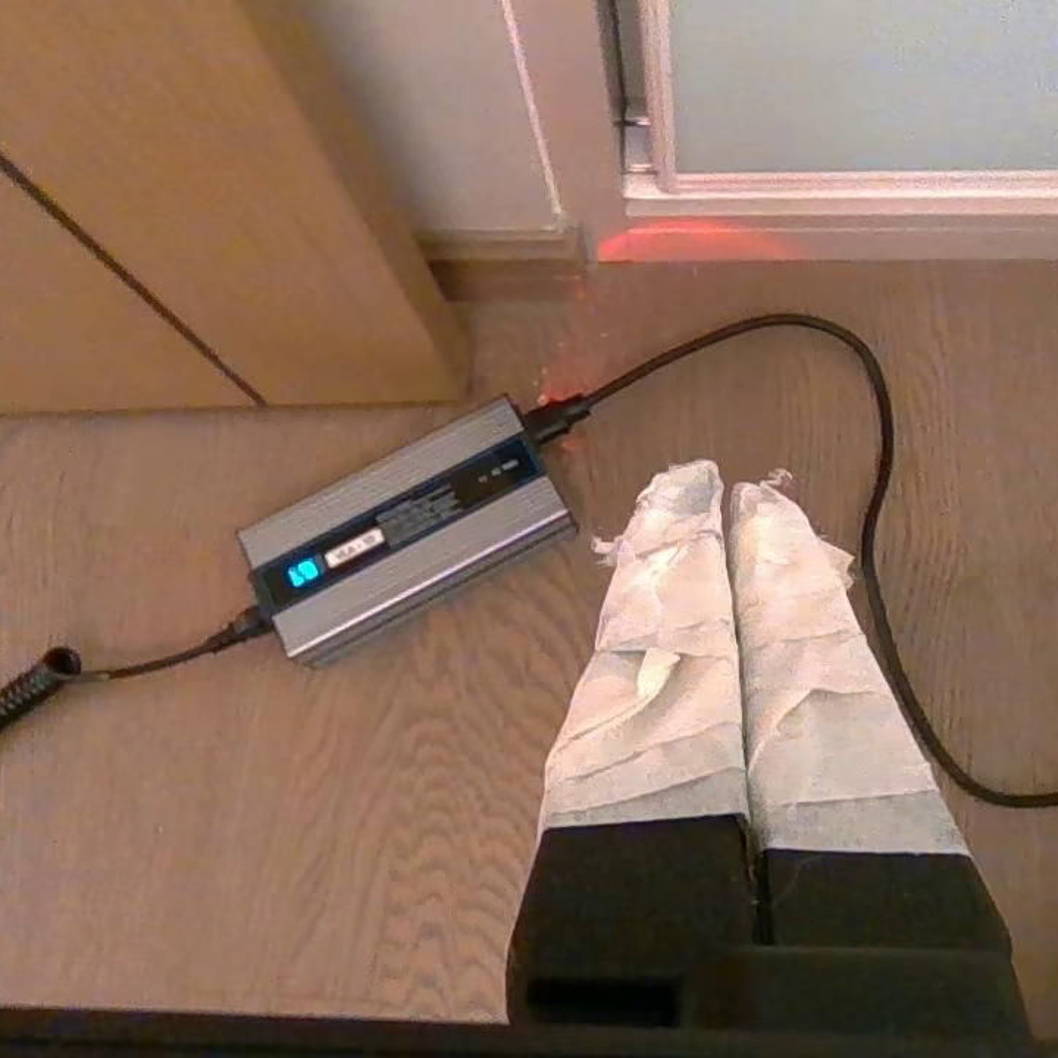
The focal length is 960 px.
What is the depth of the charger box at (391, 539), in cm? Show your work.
Real size ≈ 22.6 cm
Edge pixels: (260, 608), (543, 461)
Size in pixels = √((543 - 260)² + (608 - 461)²) = 319 px
Depth = focal length · real size / size in pixels = 960 · 22.6 / 319 = 68.0 cm
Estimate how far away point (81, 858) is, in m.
0.696
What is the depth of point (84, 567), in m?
0.755
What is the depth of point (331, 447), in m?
0.766
